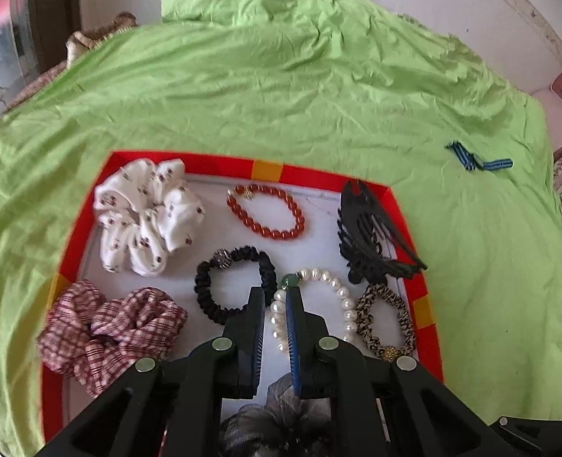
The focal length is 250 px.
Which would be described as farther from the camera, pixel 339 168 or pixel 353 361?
pixel 339 168

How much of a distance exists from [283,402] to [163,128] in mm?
265

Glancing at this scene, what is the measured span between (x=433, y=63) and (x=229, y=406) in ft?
2.048

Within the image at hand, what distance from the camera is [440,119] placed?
410 millimetres

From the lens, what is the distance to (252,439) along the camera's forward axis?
0.082 m

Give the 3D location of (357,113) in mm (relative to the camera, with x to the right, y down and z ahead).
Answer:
(116, -175, 342)

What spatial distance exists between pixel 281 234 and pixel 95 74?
404 millimetres

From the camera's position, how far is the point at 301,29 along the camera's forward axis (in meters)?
0.366

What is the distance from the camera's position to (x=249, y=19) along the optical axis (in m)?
0.370

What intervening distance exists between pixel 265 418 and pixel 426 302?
14.6cm

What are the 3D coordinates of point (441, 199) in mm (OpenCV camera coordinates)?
(214, -39, 285)

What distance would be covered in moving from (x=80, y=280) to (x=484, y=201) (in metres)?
0.531

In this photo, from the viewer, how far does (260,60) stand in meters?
0.350

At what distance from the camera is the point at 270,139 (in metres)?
0.265

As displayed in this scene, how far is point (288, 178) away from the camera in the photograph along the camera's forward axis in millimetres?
220

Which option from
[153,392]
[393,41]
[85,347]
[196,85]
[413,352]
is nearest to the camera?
[153,392]

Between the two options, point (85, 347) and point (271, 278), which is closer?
point (85, 347)

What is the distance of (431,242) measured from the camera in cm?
24.2

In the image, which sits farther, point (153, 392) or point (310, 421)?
point (310, 421)

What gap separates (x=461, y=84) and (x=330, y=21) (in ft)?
1.039

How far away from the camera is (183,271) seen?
0.527 feet

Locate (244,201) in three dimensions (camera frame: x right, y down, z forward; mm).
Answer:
(-30, -23, 208)

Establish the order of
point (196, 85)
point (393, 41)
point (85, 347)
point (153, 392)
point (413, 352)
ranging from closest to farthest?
point (153, 392) < point (85, 347) < point (413, 352) < point (196, 85) < point (393, 41)
